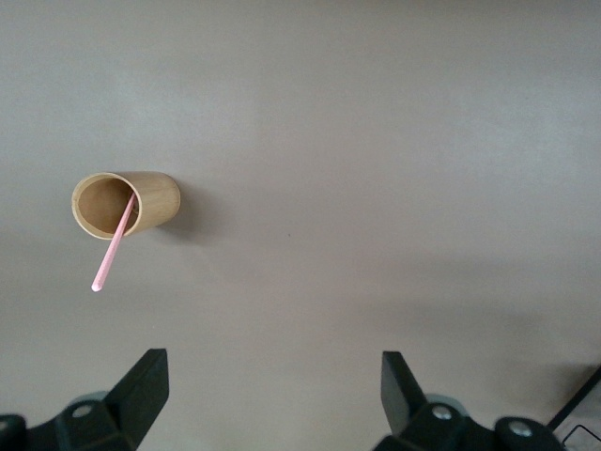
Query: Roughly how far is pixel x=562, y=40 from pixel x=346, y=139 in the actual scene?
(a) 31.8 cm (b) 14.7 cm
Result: (a) 31.8 cm
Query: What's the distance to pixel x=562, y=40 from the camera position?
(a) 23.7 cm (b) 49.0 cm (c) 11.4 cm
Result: (b) 49.0 cm
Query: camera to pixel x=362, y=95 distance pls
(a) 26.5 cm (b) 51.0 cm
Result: (b) 51.0 cm
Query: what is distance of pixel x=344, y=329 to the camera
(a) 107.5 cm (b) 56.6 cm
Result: (b) 56.6 cm
